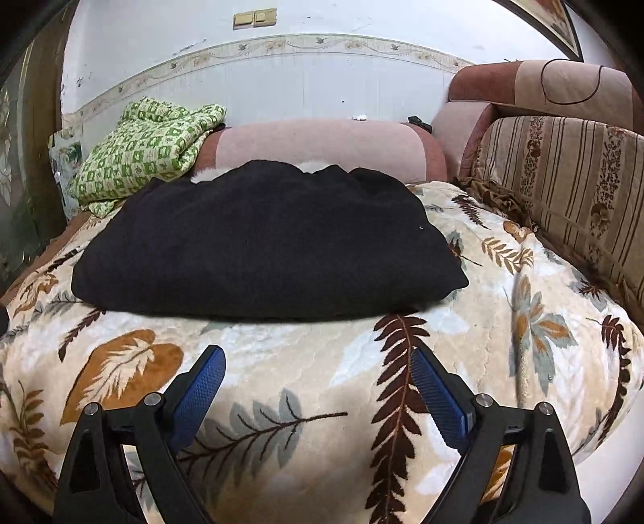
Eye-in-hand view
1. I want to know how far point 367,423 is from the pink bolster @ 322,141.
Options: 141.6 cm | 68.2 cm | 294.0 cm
68.2 cm
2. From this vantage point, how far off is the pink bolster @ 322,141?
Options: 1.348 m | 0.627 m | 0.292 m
0.627 m
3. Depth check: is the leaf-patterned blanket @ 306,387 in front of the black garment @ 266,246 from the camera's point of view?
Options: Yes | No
Yes
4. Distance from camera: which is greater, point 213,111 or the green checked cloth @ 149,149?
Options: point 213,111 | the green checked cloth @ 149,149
point 213,111
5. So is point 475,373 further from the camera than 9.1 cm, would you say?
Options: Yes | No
Yes
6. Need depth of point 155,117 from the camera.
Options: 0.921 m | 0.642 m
0.642 m
